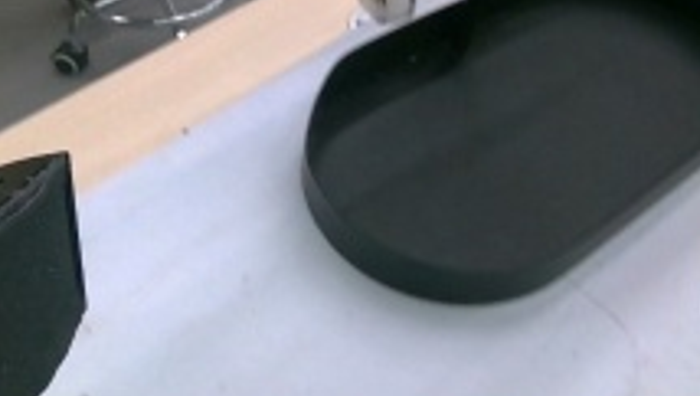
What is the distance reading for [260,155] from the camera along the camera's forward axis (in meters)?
0.37

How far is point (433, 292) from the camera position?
1.045 feet

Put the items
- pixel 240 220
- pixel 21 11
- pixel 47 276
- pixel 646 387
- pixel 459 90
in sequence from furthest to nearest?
pixel 21 11, pixel 459 90, pixel 240 220, pixel 646 387, pixel 47 276

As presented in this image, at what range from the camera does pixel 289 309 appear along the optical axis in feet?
1.04

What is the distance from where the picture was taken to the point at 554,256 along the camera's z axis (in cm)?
30.9

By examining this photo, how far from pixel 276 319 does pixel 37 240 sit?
0.774 ft

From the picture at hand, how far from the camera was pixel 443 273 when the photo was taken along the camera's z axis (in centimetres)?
30.4

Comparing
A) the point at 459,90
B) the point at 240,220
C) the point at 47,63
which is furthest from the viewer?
the point at 47,63

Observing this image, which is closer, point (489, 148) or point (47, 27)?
point (489, 148)

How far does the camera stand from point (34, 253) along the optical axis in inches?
3.18

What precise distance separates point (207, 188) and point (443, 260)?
0.12m

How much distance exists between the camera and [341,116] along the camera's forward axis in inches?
14.88

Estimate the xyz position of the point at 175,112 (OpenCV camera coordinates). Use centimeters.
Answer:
(-10.1, -4.9, 40.6)

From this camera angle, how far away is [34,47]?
132.6cm

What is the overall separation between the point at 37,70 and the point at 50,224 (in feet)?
4.41

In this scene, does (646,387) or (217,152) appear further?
(217,152)

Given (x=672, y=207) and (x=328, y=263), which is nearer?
(x=328, y=263)

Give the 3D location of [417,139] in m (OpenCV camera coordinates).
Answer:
(0.035, -0.032, 0.379)

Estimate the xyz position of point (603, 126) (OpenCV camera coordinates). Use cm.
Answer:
(14.0, -4.0, 39.6)

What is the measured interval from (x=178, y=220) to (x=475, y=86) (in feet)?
0.61

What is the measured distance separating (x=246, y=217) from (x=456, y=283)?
0.345 ft

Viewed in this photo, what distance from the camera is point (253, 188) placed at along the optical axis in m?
0.35

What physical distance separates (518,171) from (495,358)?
0.11m
